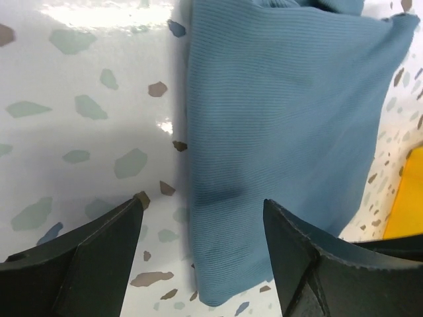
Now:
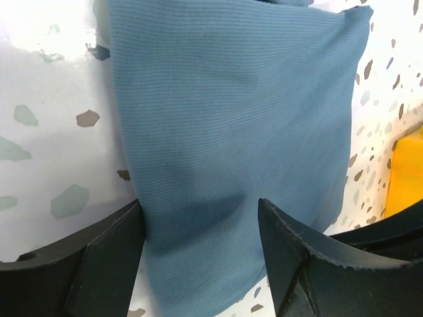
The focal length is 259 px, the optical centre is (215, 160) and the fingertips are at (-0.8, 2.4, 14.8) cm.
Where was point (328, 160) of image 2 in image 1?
[353, 161]
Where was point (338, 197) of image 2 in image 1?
[356, 197]
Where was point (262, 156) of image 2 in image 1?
[301, 150]
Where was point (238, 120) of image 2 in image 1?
[289, 117]
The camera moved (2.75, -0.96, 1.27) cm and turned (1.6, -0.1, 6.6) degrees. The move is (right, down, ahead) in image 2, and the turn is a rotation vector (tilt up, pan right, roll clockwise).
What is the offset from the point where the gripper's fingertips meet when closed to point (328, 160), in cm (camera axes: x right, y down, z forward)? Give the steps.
In image 1: (353, 161)
Lens distortion: small
With the camera's turn undone = (353, 161) rotated by (-1.6, 0.1, -6.6) degrees = (353, 152)
Disparity in x = 353 − 328 = 25 px
Pixels from centre = 353 − 215 = 138 px
Depth = (focal length × move right − pixels from centre × move ahead) / disparity = (259 × 2.75 − 138 × 1.27) / 25 = (712.25 − 175.26) / 25 = 536.99 / 25 = 21.5 cm
Right of the camera = (x − centre x) × depth / focal length = (328 − 215) × 21.5 / 259 = 9.4 cm
Down from the camera = (y − centre y) × depth / focal length = (160 − 160) × 21.5 / 259 = 0.0 cm
Offset = (right, down, depth) − fingertips = (9.4, 0.0, 21.5) − (-0.8, 2.4, 14.8) = (10.2, -2.4, 6.7) cm
Between the fingers? no
